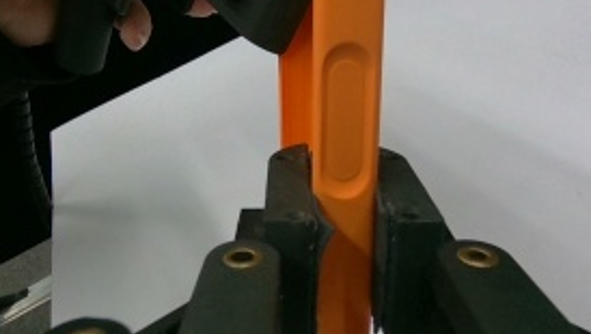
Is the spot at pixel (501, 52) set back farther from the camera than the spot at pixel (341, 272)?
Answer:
yep
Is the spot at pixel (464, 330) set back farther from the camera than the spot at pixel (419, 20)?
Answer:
nope
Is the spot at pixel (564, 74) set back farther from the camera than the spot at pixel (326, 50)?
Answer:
yep
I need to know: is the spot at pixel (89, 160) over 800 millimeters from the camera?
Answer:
nope
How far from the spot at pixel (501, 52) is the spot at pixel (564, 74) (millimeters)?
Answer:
Estimated: 53 millimeters.
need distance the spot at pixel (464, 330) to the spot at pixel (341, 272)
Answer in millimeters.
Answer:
30 millimeters or so.
